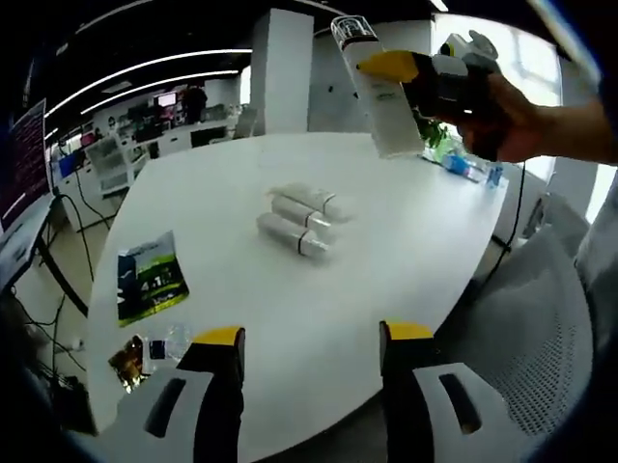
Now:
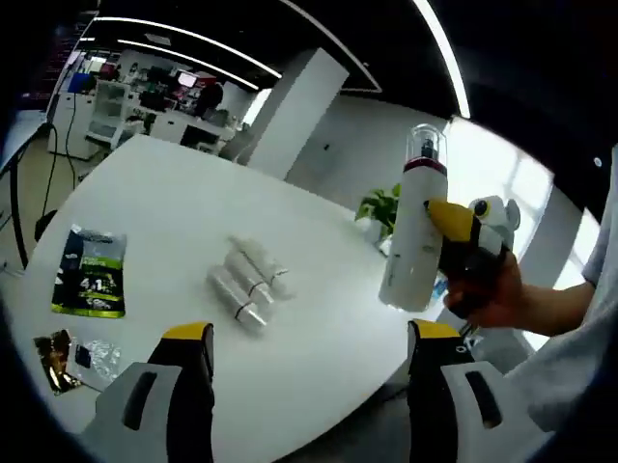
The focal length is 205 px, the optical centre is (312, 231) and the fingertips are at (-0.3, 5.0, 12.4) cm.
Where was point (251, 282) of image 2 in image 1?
[303, 215]
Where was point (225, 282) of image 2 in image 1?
[276, 223]
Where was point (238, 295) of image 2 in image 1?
[292, 230]
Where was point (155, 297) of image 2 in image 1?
[214, 265]
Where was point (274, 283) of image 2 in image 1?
[327, 209]
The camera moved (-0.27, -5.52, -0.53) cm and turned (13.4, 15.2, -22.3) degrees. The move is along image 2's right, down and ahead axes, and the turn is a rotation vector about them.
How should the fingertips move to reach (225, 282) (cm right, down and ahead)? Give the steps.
Same point in image 1: (276, 223)
Lens distortion: too large to triangulate
Depth ≈ 27.4 cm
Right of the camera ≈ -12.7 cm
Down from the camera ≈ 7.4 cm
From the fingertips = (right, down, depth) - fingertips = (-12.7, 7.4, 27.4) - (-0.3, 5.0, 12.4) = (-12.4, 2.4, 15.0) cm
Is that point where the fingertips would close? no
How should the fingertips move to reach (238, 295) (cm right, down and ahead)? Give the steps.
Same point in image 1: (292, 230)
Lens distortion: too large to triangulate
Depth ≈ 26.5 cm
Right of the camera ≈ -10.5 cm
Down from the camera ≈ 9.0 cm
From the fingertips = (right, down, depth) - fingertips = (-10.5, 9.0, 26.5) - (-0.3, 5.0, 12.4) = (-10.2, 4.0, 14.1) cm
Is that point where the fingertips would close? no
